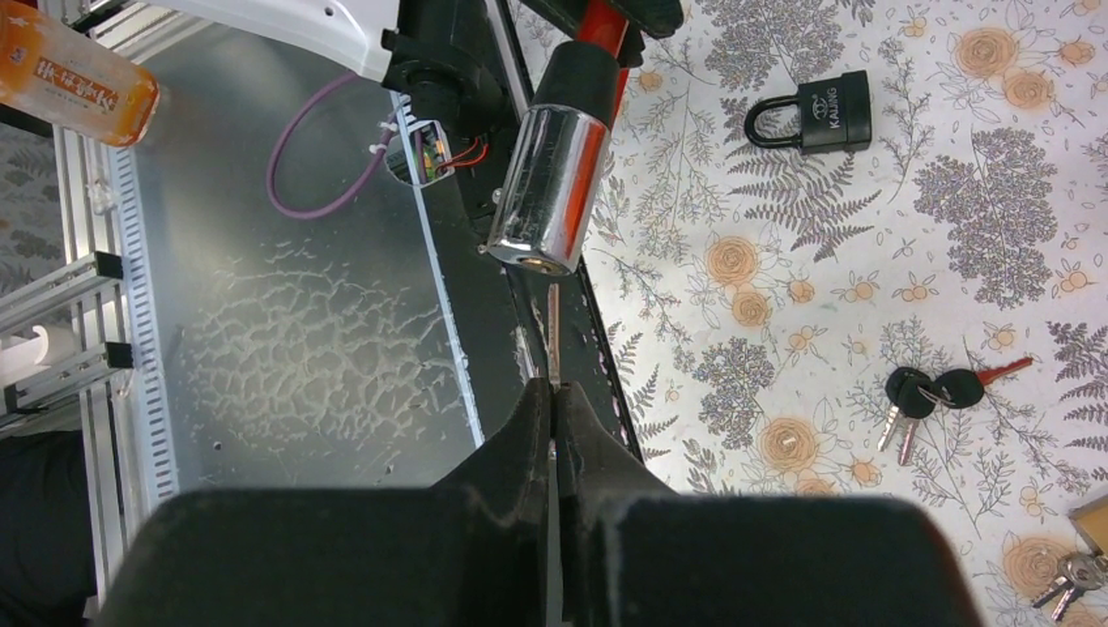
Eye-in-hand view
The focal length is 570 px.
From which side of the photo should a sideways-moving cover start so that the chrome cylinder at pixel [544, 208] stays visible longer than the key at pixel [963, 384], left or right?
Right.
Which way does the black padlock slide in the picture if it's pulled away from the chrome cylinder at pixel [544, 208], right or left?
Right.
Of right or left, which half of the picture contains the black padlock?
Right.
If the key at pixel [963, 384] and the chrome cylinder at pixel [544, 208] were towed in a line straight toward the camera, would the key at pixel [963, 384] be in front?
No.
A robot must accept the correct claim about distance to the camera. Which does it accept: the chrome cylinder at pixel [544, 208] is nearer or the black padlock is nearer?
The chrome cylinder is nearer.
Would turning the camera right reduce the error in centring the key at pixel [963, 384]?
Yes.
